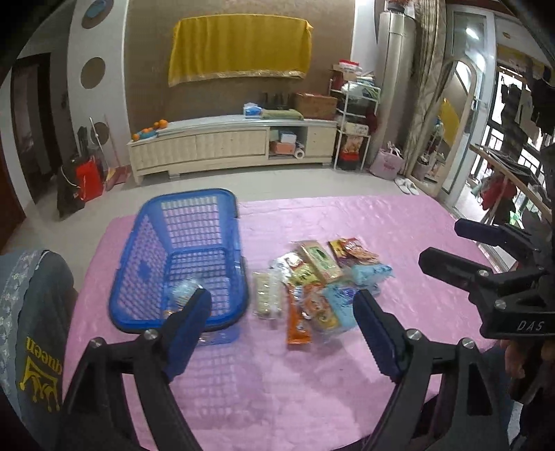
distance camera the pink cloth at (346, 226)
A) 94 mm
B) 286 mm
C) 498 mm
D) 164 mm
C

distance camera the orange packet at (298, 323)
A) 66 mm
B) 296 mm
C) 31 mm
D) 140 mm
B

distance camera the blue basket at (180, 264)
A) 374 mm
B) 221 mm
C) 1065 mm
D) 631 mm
A

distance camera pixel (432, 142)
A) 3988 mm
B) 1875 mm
B

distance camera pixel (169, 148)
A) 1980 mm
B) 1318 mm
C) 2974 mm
B

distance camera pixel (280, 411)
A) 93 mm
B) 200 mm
B

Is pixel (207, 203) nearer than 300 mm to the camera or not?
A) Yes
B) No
B

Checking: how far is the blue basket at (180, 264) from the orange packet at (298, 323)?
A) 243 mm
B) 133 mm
A

